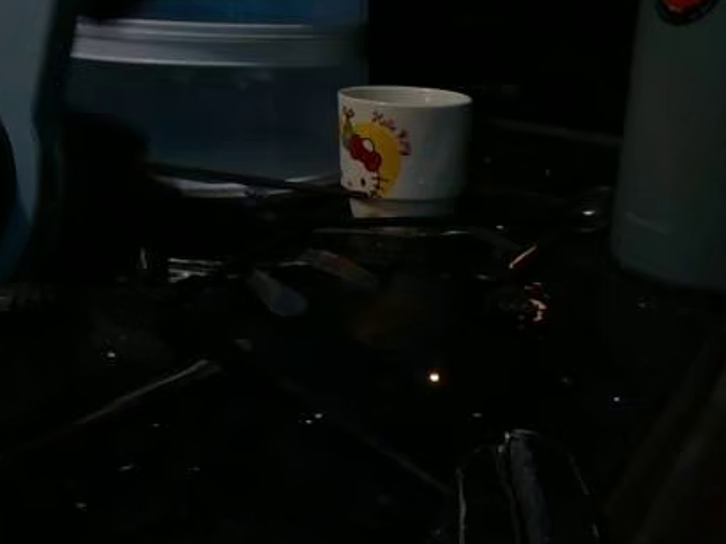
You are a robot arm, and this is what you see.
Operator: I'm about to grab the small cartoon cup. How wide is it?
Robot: 8.1 cm
